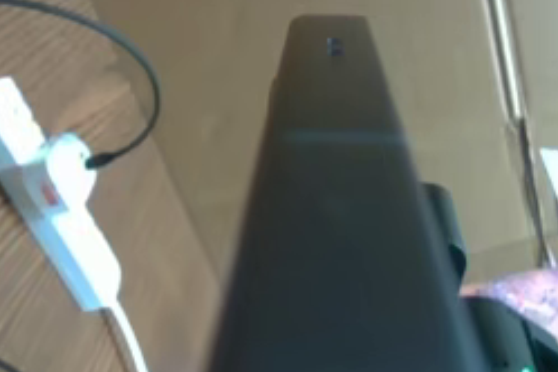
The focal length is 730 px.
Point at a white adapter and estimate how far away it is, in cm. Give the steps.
Position in the image: (45, 178)
Endpoints: (20, 214), (90, 169)
Apparent size = sqrt((90 - 20)^2 + (214 - 169)^2) = 83 px
True size ≈ 6.5 cm
Depth = focal length * true size / apparent size = 730 * 6.5 / 83 = 57.2 cm
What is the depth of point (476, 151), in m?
0.917
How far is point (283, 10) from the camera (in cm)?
83.9
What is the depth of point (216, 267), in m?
1.025
